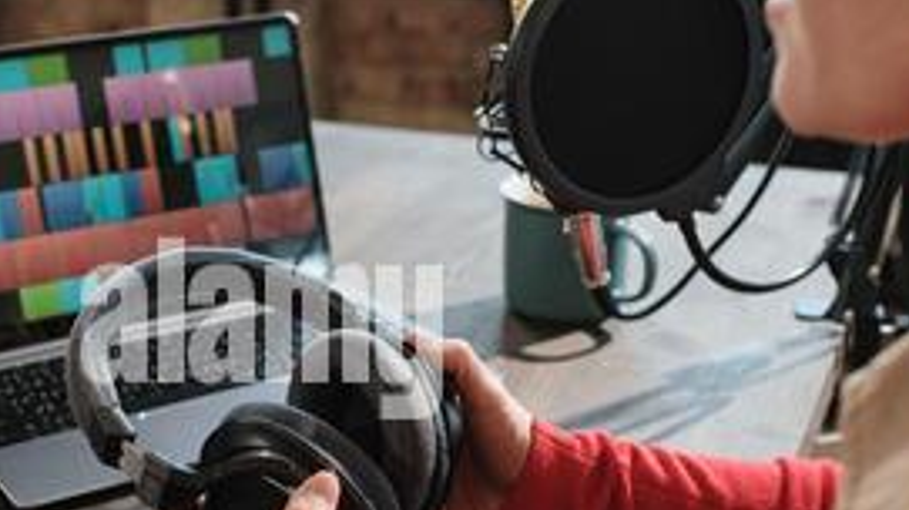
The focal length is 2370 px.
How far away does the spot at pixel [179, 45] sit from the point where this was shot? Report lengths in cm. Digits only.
160.2
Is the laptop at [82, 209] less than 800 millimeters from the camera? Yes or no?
No
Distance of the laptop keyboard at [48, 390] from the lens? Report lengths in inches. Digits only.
58.0
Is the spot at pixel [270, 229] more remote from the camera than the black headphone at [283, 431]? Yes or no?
Yes
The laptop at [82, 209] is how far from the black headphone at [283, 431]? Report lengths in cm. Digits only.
42.6
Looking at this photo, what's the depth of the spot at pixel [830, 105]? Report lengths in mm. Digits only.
1020
